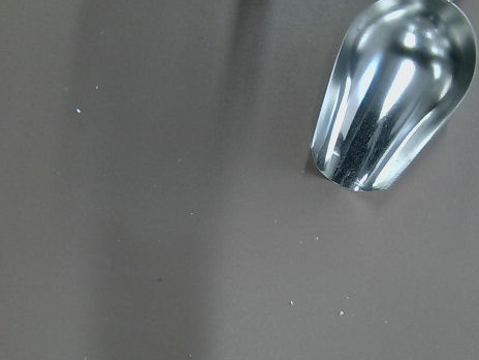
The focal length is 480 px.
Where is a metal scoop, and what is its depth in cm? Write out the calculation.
Location: (392, 93)
Endpoints: (338, 54), (462, 98)
Size in the image = sqrt((462 - 338)**2 + (98 - 54)**2) = 132 px
Real size ~ 9.6 cm
Depth = focal length * real size / size in the image = 480 * 9.6 / 132 = 34.9 cm
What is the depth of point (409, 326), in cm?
38.4
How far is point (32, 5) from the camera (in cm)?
37.2
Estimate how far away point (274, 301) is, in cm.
38.1
